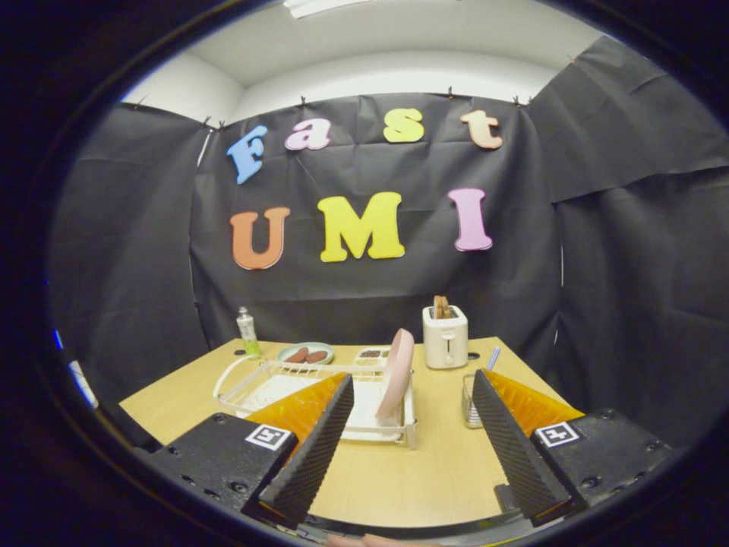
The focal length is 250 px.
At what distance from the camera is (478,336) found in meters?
0.963

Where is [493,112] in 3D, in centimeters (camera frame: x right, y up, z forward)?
(63.2, 103.5, 91.2)

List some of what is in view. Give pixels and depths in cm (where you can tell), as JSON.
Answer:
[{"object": "pink plate", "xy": [397, 372]}, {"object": "white toaster", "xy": [445, 336], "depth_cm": 62.5}, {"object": "spoon handle", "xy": [492, 358]}, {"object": "small wire basket", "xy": [469, 410]}, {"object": "white wire dish rack", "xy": [247, 379]}, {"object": "small bottle", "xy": [248, 331], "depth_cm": 75.5}]

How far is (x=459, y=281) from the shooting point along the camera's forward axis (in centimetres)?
97.0

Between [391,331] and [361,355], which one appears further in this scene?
[391,331]

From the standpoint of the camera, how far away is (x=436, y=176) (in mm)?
972

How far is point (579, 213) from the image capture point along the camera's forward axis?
2.260 ft

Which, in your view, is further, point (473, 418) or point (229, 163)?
point (229, 163)

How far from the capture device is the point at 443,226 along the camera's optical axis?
964 mm

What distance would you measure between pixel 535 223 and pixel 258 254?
4.142 feet

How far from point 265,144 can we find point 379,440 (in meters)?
1.407

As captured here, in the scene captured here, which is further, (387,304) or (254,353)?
(387,304)

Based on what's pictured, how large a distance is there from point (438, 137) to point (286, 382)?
4.164ft

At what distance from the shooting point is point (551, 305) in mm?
882

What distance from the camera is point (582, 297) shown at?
2.302 feet

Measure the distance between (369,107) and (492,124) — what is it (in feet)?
2.130

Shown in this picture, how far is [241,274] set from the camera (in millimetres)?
1037

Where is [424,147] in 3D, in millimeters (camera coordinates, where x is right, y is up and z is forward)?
(244, 680, 972)
